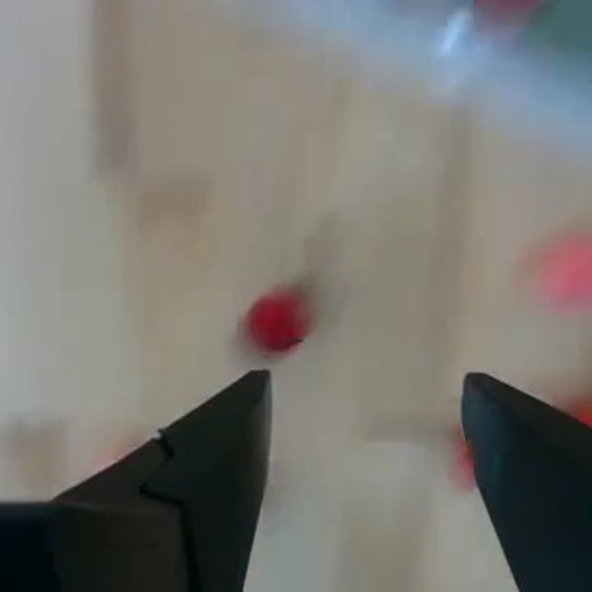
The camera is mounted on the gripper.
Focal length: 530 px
[INFO] gripper lateral delta to the red cherry near (277, 314): 27 millimeters to the left
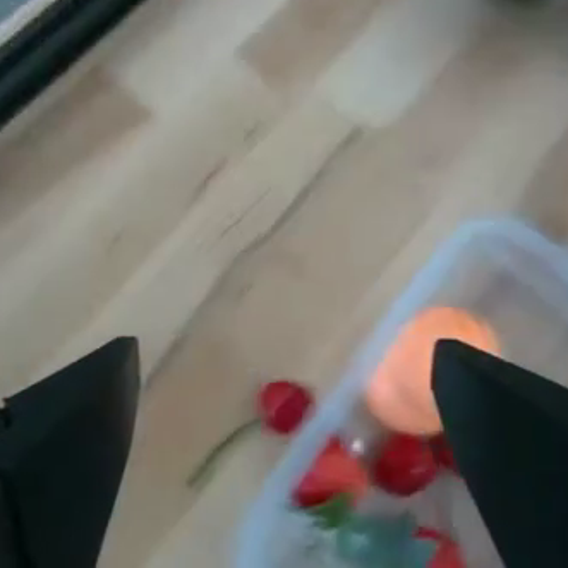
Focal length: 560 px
[INFO] gripper lateral delta to the red cherry near (407, 467): 67 millimeters to the right
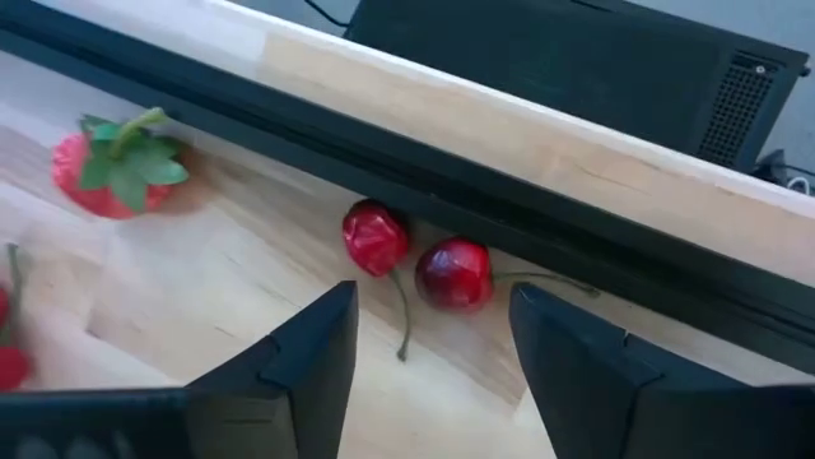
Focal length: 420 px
[INFO] gripper lateral delta to the red cherry near (453, 272): 3 millimeters to the right
